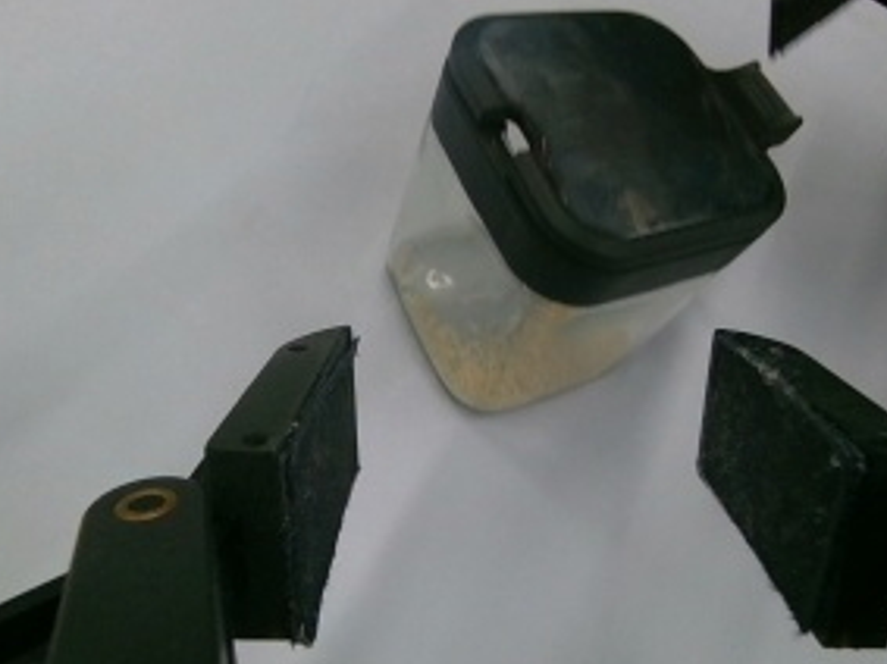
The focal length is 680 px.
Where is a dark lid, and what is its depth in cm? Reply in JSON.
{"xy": [628, 189], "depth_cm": 15.7}
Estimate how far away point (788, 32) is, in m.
0.196
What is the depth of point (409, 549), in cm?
18.9
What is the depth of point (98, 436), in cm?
18.0
